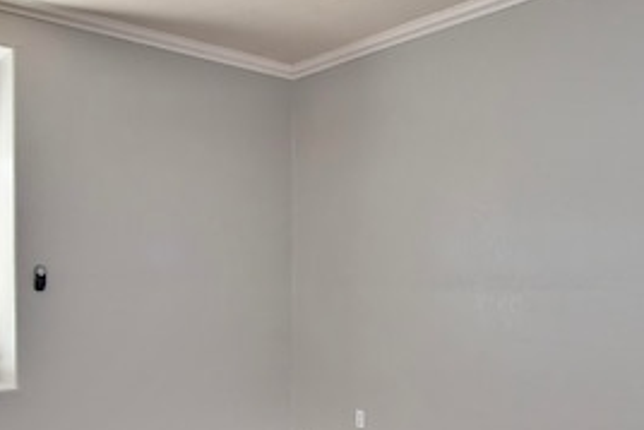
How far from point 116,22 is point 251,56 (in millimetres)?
988

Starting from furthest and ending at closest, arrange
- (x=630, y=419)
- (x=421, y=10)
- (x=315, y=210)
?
1. (x=315, y=210)
2. (x=421, y=10)
3. (x=630, y=419)

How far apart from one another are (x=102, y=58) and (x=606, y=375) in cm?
325

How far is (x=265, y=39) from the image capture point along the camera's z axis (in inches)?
184

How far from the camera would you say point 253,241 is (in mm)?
4976

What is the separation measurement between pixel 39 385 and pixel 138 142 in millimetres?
1540

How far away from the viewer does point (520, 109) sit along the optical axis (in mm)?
3979

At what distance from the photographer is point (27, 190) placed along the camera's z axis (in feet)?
12.9

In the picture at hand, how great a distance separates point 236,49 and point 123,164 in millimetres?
1116

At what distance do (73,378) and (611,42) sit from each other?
3313 millimetres

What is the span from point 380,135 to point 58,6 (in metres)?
2.01

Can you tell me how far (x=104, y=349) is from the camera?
4.14 meters

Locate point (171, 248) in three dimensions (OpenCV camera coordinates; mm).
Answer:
(-947, 225, 4521)

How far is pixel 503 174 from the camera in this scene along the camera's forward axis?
4030 mm

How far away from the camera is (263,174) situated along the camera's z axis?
16.7 ft

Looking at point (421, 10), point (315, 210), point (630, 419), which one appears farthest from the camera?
point (315, 210)

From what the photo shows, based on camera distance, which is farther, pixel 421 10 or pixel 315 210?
pixel 315 210

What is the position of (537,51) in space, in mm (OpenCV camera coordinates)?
(1108, -823, 3931)

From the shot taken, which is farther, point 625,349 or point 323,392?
point 323,392

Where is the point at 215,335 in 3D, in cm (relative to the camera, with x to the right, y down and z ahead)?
(-71, 80, 469)

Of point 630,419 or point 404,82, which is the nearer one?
point 630,419

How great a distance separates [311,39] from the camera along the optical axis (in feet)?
15.4

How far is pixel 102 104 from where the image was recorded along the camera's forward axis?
429 centimetres
